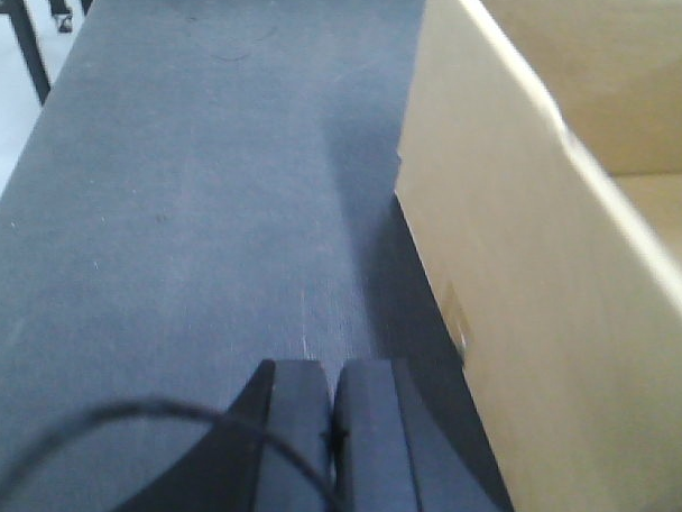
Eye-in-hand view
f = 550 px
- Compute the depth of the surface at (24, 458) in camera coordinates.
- 32.8cm
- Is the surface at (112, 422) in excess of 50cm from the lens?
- no
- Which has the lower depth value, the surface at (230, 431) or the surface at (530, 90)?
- the surface at (230, 431)
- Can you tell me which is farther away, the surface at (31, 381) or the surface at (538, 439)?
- the surface at (31, 381)
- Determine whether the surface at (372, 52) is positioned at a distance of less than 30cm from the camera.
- no
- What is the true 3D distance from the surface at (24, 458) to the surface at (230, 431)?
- 31.3cm
